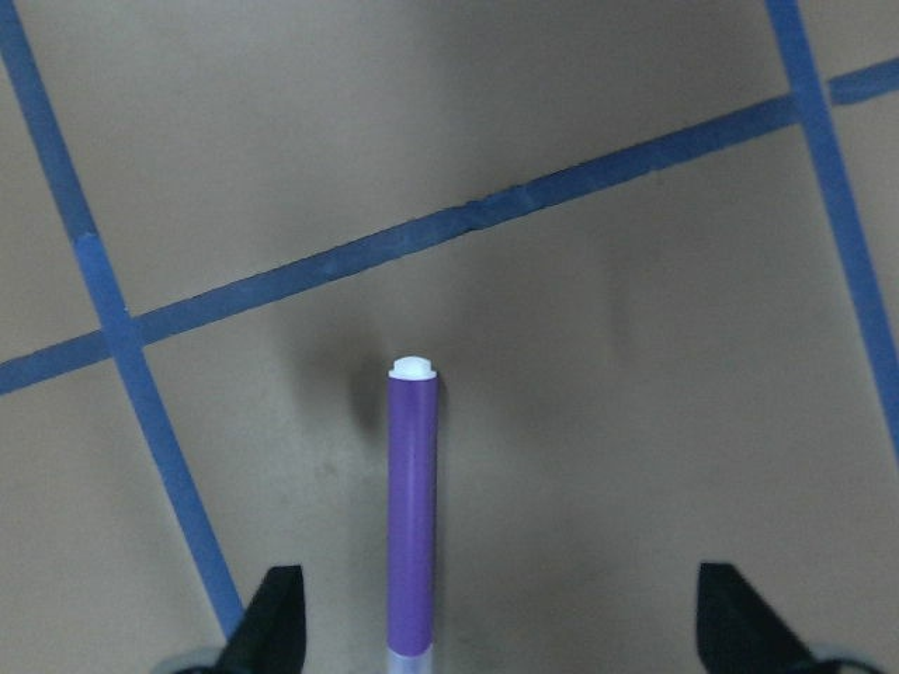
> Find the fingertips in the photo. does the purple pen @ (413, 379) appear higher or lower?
In the photo, the purple pen @ (413, 379) appears higher than the fingertips.
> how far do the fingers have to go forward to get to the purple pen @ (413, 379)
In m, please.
I'd say 0.051 metres.
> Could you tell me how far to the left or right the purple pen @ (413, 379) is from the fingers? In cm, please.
Close to 2.5 centimetres to the left.
